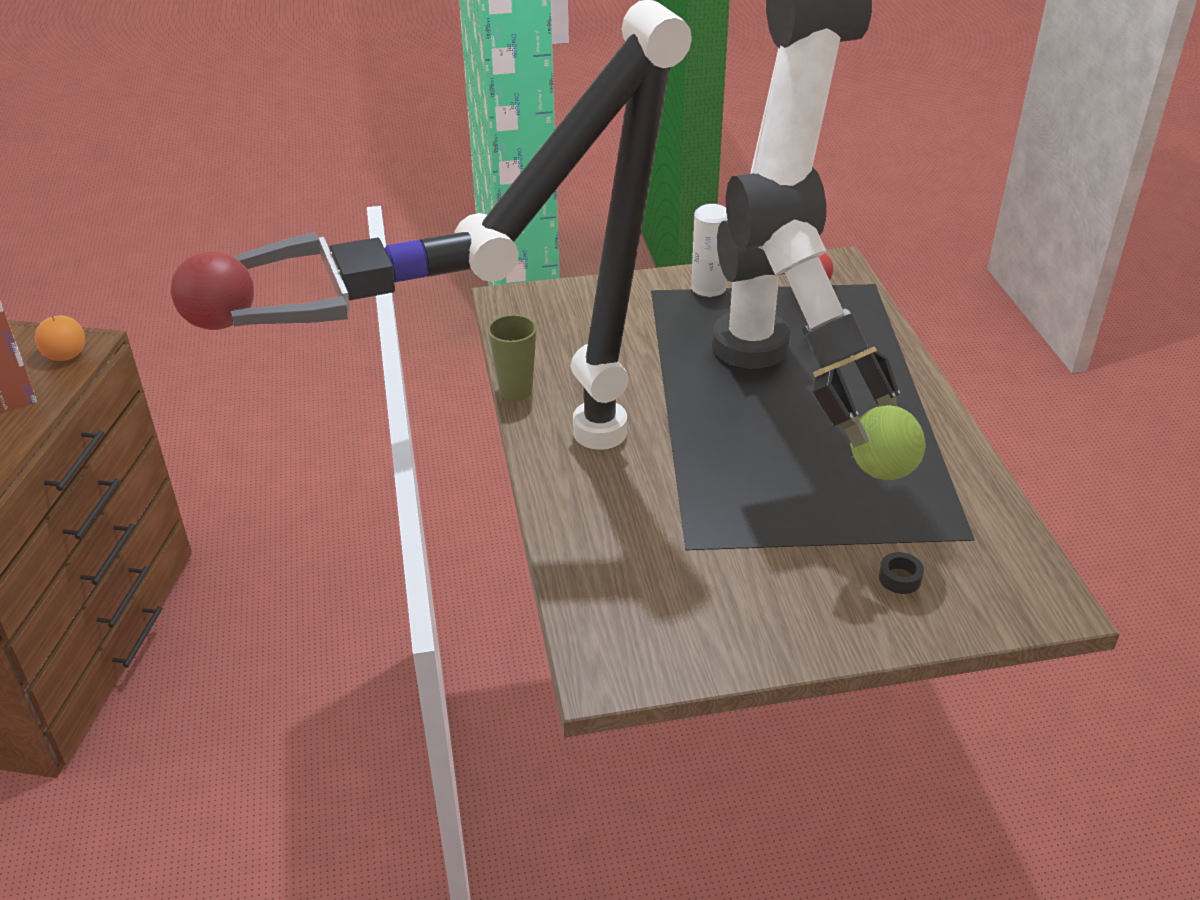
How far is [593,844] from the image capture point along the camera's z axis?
2.10 meters

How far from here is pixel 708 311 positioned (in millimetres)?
1882

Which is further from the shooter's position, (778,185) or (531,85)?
(531,85)

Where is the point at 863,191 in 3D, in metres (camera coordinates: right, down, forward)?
(0.798, -0.782, 3.821)

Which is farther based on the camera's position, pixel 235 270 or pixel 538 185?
pixel 538 185

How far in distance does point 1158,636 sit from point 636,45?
1713 mm

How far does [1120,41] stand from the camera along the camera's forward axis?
2.72 metres

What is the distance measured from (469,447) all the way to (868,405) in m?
1.37

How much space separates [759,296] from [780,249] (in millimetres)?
307

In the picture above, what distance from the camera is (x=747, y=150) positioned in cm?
403.5

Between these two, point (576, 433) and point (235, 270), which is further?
point (576, 433)

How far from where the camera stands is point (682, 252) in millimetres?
3192

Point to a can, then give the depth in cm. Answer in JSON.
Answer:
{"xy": [706, 252], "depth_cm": 185.8}

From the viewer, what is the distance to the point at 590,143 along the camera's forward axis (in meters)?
1.36

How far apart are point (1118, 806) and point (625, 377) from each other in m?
1.24

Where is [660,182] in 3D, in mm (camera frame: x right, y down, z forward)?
(158, -698, 3294)

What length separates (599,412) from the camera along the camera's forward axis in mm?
1613

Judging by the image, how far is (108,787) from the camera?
219.2 centimetres
